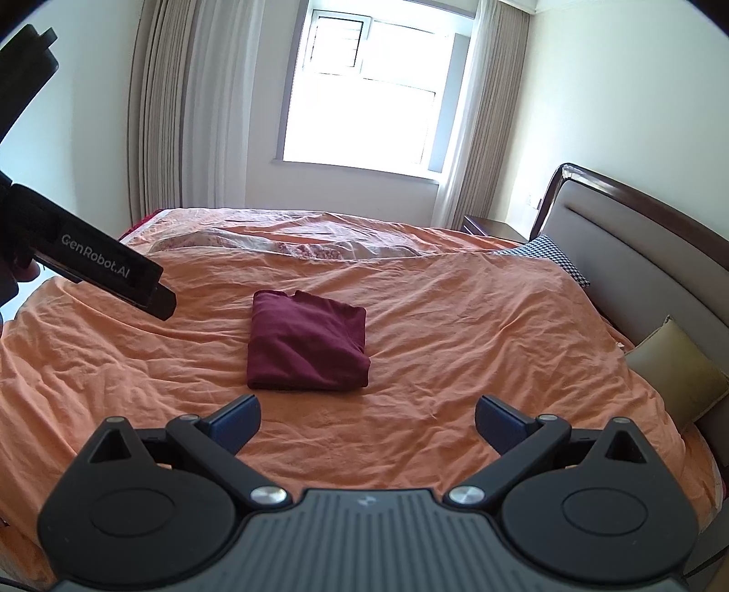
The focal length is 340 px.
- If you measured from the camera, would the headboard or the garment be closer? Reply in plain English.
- Should be the garment.
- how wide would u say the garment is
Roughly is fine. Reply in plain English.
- Probably around 227 millimeters.
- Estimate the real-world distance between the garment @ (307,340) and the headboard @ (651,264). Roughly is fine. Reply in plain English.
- Around 1312 millimeters, point to point.
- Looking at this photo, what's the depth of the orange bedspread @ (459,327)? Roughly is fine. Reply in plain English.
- Maybe 800 millimeters.
